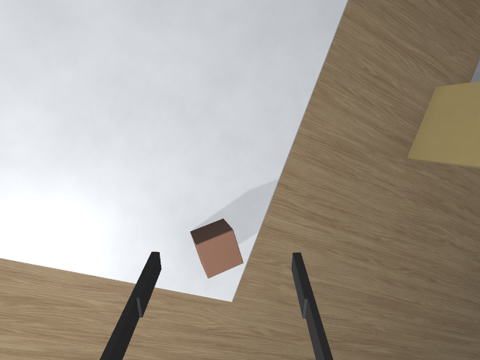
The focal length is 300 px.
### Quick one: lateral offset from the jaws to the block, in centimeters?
Left: 1.6 cm

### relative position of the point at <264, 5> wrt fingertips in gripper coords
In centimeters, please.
Right: 3.2 cm, then up: 16.8 cm, then forward: 21.4 cm

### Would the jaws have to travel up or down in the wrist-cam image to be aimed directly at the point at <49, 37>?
Up

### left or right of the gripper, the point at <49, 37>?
Left

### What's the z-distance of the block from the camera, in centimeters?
30.4 cm

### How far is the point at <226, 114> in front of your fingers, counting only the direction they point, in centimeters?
17.9 cm

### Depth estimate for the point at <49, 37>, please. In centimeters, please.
26.4 cm

